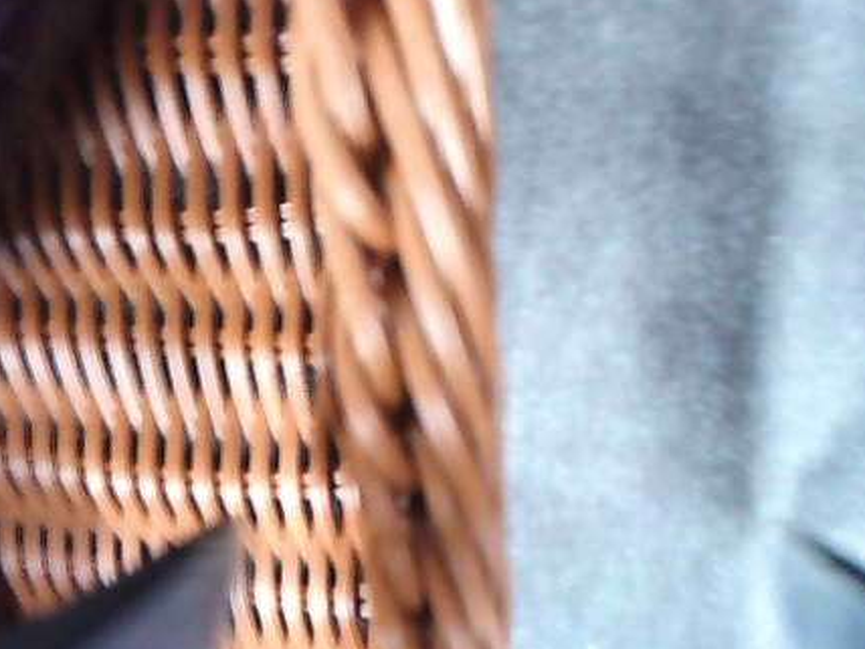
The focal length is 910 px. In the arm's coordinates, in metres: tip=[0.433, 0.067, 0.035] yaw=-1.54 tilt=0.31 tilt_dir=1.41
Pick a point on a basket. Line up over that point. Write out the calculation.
Basket: pixel (217, 314)
Going straight down, the gripper lands at: (566, 472)
Offset right in the picture ≈ -0.059 m
Offset up in the picture ≈ 0.025 m
Picture right, in the arm's axes = (cos(yaw), sin(yaw)) = (cos(-1.54), sin(-1.54)) = (0.031, -1.000)
Picture up, in the arm's axes = (-sin(yaw), cos(yaw)) = (1.000, 0.031)
Move = offset right * picture right + offset up * picture up = -0.059 * (0.031, -1.000) + 0.025 * (1.000, 0.031) = (0.023, 0.060) m
New position = tip + move = (0.433, 0.067) + (0.023, 0.060) = (0.456, 0.127) m
Distance to move = sqrt(0.023^2 + 0.060^2) = 0.064 m
Lined up before the move (within 0.02 m)? 0.064 >= 0.02, so no
